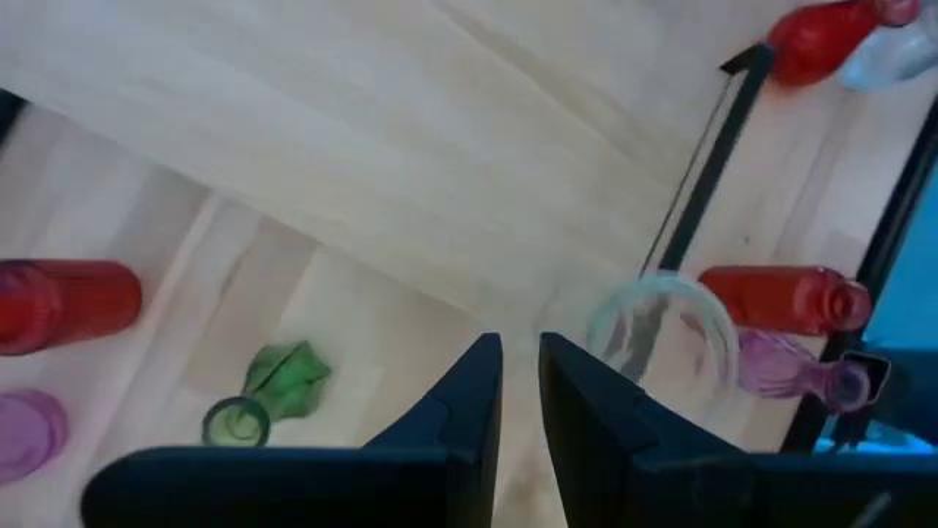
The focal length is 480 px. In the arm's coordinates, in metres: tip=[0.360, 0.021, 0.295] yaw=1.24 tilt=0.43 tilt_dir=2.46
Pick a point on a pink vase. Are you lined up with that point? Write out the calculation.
Pink vase: pixel (783, 373)
Going straight down, the gripper lands at: (431, 310)
Gap right in the image ≈ 0.277 m
Gap up in the image ≈ -0.051 m
Image right, in the arm's axes = (cos(yaw), sin(yaw)) = (cos(1.24), sin(1.24)) = (0.325, 0.946)
Image up, in the arm's axes = (-sin(yaw), cos(yaw)) = (-0.946, 0.325)
Move = gap right · image right + gap up · image up = 0.277 · (0.325, 0.946) + (-0.051) · (-0.946, 0.325) = (0.138, 0.245) m
Goal = tip + move = (0.360, 0.021) + (0.138, 0.245) = (0.498, 0.266) m
Distance to move = √(0.138² + 0.245²) = 0.281 m
Lined up (within 0.02 m)? 0.281 ≥ 0.02, so no
